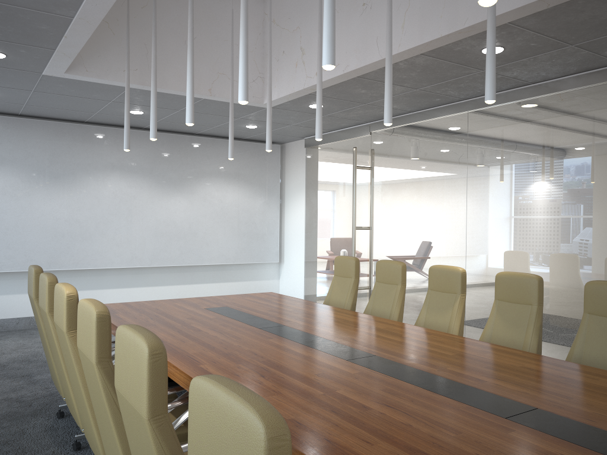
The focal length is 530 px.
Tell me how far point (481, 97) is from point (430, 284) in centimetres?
298

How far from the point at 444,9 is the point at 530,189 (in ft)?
8.81

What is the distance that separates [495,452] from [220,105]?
6.46m

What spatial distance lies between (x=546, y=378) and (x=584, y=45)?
3.37m

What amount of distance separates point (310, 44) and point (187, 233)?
190 inches

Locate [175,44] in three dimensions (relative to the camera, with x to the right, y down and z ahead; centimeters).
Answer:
(-164, -234, 674)

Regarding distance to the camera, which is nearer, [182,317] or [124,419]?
[124,419]

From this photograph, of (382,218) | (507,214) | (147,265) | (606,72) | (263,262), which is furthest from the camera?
(263,262)

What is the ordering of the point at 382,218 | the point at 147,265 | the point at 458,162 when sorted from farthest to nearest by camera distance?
the point at 147,265 → the point at 382,218 → the point at 458,162

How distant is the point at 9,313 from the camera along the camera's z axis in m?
8.56

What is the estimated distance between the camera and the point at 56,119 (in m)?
8.88

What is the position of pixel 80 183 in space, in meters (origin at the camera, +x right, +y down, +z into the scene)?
(-3.79, -0.75, 8.93)

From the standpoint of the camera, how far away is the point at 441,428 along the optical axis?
7.74 feet

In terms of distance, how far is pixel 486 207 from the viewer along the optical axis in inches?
270

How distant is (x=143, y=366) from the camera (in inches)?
70.1

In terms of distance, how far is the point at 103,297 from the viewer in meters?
9.36

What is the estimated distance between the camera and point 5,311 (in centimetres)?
853

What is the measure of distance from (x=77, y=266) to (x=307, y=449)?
782 cm

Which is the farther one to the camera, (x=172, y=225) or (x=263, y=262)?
(x=263, y=262)

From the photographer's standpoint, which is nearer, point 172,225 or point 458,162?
point 458,162

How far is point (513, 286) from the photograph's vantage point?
4.51 metres

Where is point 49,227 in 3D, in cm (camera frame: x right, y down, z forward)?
(-419, 0, 868)

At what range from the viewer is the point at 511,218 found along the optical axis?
655 cm
